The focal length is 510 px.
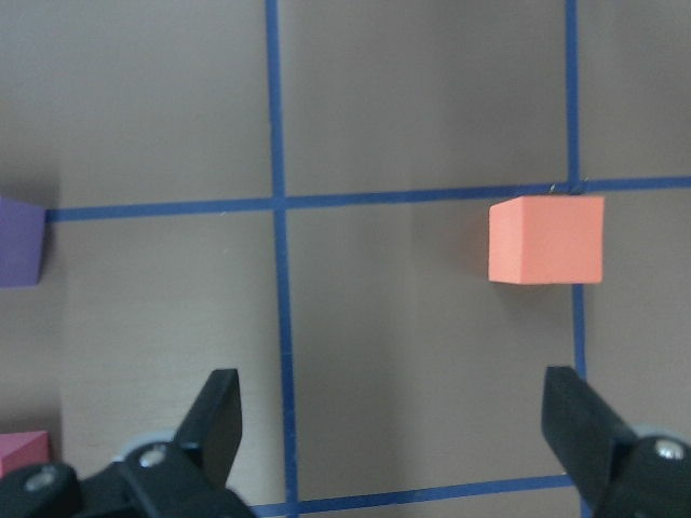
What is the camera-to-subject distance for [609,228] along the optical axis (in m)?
0.420

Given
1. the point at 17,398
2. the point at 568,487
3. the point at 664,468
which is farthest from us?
the point at 568,487

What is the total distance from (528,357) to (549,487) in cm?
10.8

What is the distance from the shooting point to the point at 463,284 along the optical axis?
41.0 cm

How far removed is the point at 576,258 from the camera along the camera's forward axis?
354 millimetres

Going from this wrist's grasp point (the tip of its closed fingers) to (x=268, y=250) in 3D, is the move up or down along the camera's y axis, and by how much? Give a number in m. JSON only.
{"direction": "up", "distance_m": 0.044}

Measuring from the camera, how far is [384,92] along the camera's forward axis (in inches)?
15.95

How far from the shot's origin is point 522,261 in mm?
352

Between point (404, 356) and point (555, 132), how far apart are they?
0.223 meters

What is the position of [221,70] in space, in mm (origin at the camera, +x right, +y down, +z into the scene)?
(-104, -147, 396)

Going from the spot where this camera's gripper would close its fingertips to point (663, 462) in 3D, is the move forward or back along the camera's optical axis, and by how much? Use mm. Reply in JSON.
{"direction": "back", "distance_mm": 64}

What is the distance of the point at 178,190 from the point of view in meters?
0.393

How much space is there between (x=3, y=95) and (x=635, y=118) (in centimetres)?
50.5

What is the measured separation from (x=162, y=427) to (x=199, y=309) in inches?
3.78

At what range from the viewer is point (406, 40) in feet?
1.334

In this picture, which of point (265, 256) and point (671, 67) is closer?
point (265, 256)

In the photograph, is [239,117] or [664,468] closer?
[664,468]

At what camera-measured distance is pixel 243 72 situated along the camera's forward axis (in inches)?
15.63

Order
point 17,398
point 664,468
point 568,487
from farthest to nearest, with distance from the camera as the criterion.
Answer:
point 568,487 > point 17,398 > point 664,468

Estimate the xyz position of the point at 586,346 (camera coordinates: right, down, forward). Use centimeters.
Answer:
(19.3, 7.4, 41.8)

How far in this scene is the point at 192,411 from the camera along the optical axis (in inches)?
4.73

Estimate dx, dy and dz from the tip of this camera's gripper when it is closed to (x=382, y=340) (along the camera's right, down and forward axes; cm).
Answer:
(1.1, 2.8, 24.6)

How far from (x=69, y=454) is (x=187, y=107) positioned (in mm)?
282

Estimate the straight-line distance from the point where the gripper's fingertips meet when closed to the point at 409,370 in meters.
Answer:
0.255

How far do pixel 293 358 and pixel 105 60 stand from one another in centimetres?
27.3

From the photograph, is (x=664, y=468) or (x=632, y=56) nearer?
(x=664, y=468)

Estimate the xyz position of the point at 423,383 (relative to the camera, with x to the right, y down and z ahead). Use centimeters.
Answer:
(5.6, 10.2, 40.7)
